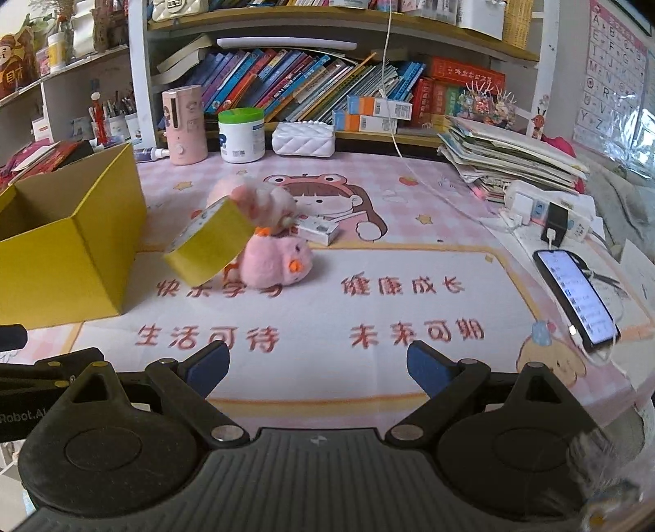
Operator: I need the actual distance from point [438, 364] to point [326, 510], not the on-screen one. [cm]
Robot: 8 centimeters.
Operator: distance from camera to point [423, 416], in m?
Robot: 0.06 meters.
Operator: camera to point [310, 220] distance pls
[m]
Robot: 0.39 meters.
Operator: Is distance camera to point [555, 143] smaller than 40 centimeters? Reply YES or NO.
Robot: NO.
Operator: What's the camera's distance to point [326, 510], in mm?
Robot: 37 millimeters.
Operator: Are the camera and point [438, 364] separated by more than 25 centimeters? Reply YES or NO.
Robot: NO.
